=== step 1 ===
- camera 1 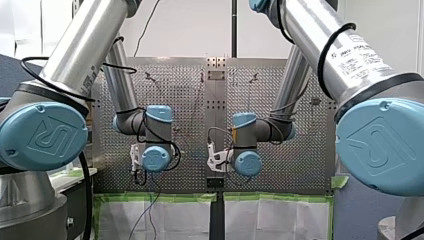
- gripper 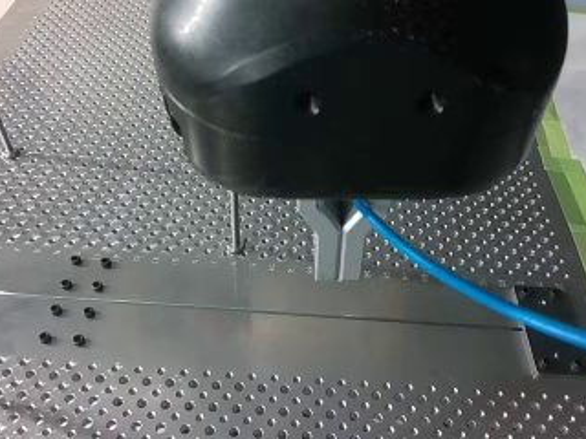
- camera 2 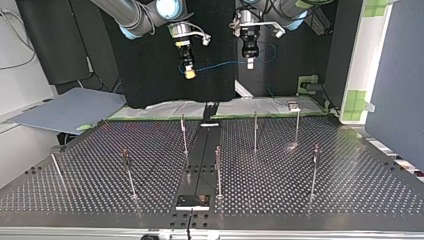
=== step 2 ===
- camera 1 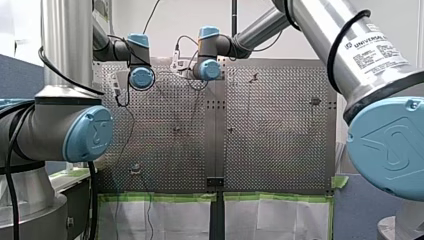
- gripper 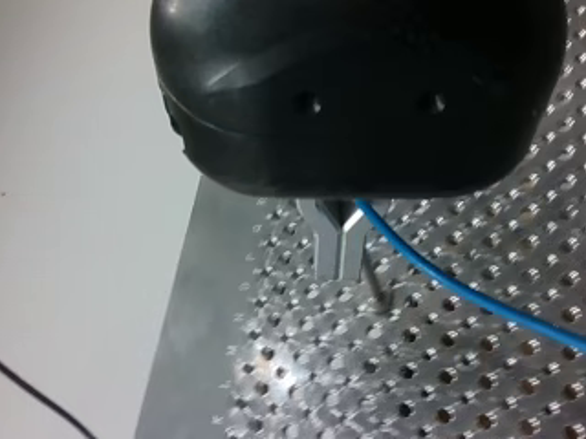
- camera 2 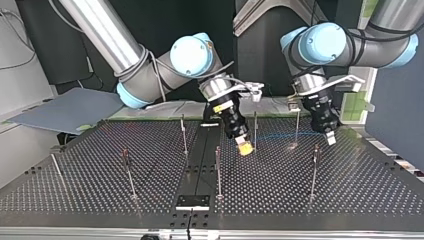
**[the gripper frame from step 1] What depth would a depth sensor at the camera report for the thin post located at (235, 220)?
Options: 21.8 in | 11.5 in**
21.8 in

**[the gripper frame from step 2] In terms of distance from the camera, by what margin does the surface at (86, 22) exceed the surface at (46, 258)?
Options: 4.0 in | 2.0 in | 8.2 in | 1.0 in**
4.0 in

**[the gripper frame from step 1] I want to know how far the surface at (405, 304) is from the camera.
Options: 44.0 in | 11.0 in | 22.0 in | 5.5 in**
22.0 in

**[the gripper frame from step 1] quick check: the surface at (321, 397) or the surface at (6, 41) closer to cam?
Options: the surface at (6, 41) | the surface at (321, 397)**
the surface at (321, 397)

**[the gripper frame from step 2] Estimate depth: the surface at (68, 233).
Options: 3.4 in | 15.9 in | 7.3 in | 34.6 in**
15.9 in

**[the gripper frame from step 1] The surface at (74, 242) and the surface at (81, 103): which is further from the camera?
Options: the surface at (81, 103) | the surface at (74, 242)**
the surface at (81, 103)

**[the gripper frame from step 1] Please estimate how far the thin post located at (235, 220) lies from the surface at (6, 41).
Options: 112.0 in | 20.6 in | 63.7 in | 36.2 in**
20.6 in

